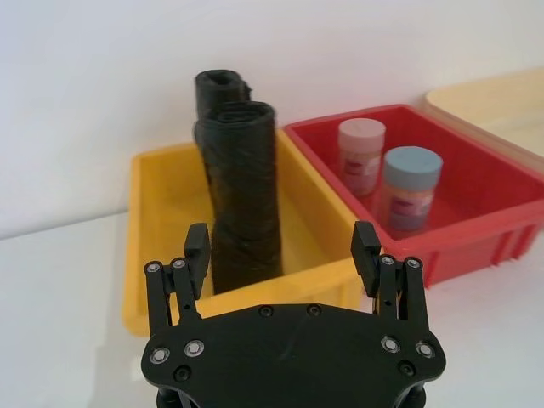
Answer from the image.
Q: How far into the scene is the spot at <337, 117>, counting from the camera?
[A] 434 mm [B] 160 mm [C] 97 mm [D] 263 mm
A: A
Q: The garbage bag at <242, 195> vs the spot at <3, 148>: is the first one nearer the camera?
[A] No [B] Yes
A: B
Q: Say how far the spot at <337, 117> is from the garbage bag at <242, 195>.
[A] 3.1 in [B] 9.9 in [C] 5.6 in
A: B
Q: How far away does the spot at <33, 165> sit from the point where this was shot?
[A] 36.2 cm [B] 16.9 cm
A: A
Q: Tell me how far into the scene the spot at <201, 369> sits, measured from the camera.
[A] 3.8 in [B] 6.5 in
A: A
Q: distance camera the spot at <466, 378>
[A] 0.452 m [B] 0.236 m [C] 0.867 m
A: B
